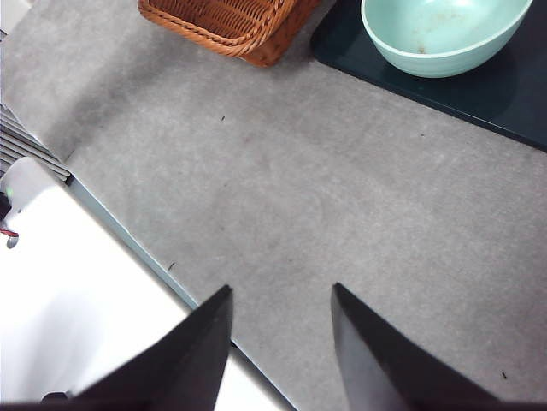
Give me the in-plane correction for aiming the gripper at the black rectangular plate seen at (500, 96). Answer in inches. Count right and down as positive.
6.6, -1.7
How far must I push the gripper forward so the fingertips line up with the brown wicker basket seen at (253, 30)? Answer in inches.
10.3
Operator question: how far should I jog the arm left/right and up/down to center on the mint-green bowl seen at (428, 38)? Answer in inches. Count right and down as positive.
5.0, -3.3
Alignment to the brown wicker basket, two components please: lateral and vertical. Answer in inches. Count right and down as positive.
-0.9, -3.6
